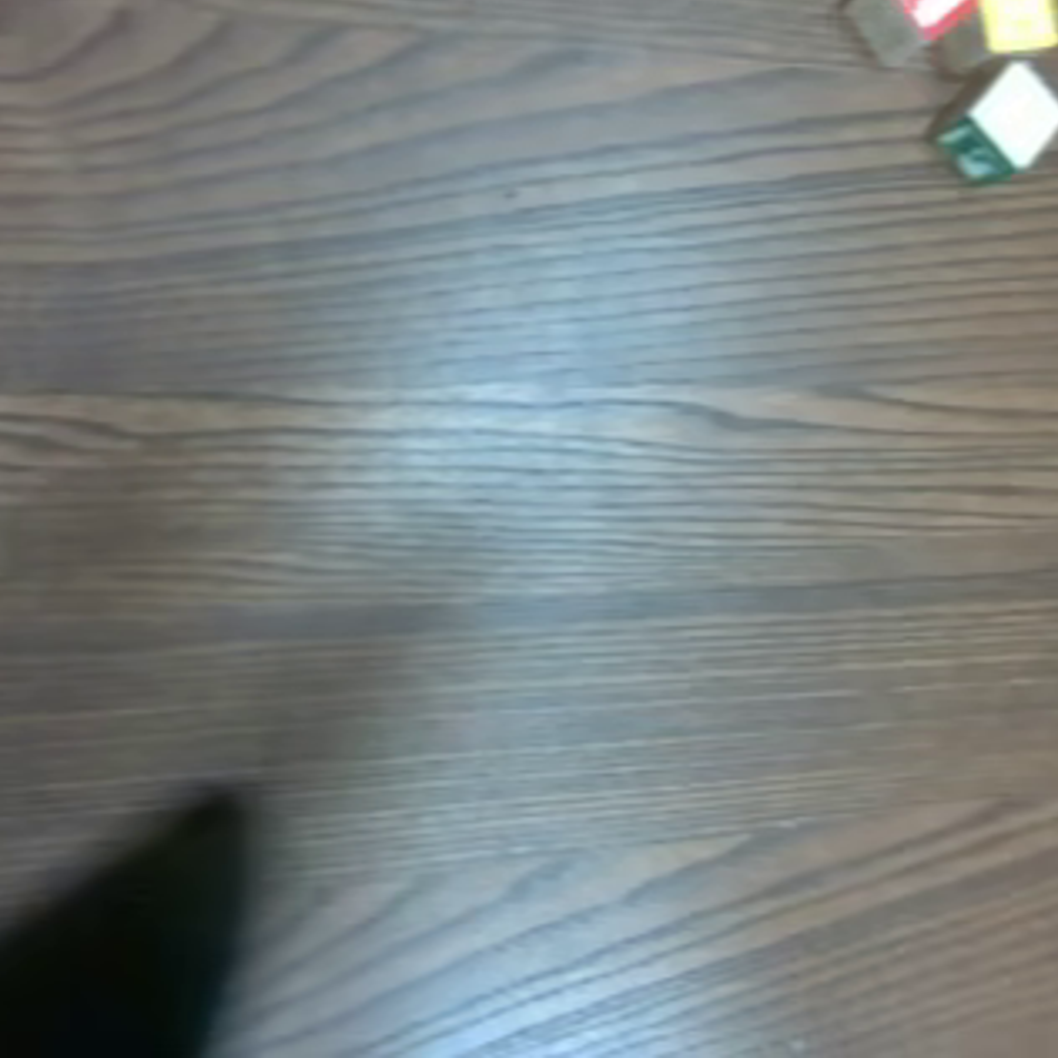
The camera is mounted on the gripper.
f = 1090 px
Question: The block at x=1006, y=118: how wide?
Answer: My estimate is 42 mm.

